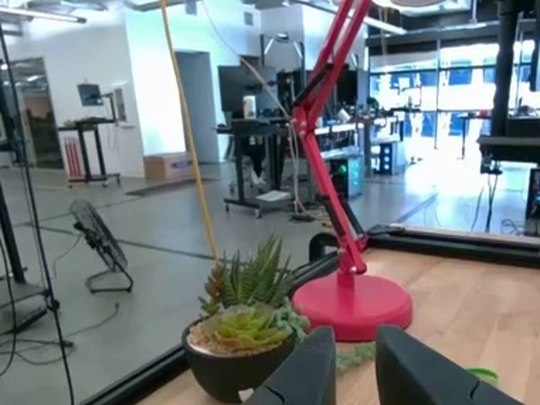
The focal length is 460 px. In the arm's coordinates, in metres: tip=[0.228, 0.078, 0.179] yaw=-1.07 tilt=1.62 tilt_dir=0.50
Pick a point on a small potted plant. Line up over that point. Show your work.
Small potted plant: pixel (247, 332)
Where the gripper would land: below the picture
Gap right in the picture ≈ -0.065 m
Gap up in the picture ≈ 0.246 m
Picture right, in the arm's axes = (cos(yaw), sin(yaw)) = (cos(-1.07), sin(-1.07)) = (0.480, -0.877)
Picture up, in the arm's axes = (-sin(yaw), cos(yaw)) = (0.877, 0.480)
Move = gap right × picture right + gap up × picture up = -0.065 × (0.480, -0.877) + 0.246 × (0.877, 0.480) = (0.185, 0.175) m
New position = tip + move = (0.228, 0.078) + (0.185, 0.175) = (0.413, 0.253) m
Distance to move = √(0.185² + 0.175²) = 0.255 m
Lined up to begin with (within 0.02 m)? 0.255 ≥ 0.02, so no
